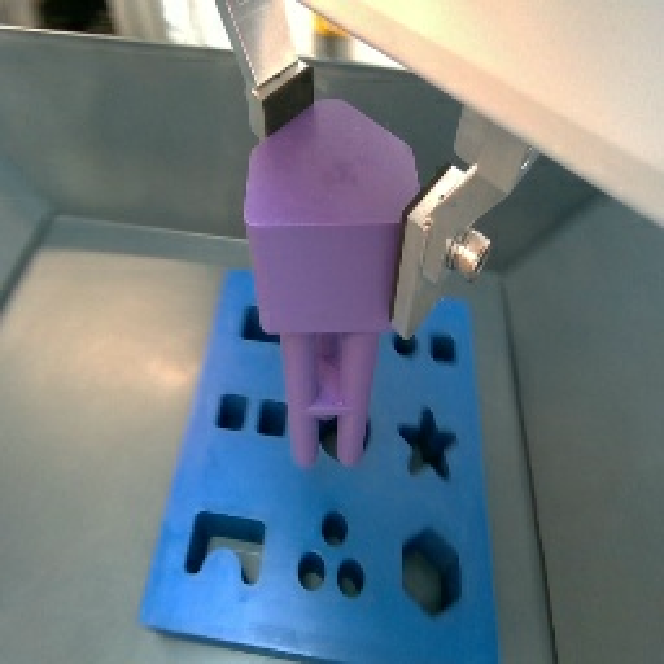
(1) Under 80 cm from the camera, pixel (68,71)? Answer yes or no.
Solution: yes
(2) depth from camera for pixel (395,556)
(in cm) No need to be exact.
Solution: 28 cm
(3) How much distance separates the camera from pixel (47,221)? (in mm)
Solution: 474 mm
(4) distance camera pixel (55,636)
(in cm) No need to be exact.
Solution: 29 cm
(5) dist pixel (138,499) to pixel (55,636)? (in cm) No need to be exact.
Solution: 9 cm
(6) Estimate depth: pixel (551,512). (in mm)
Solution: 326 mm
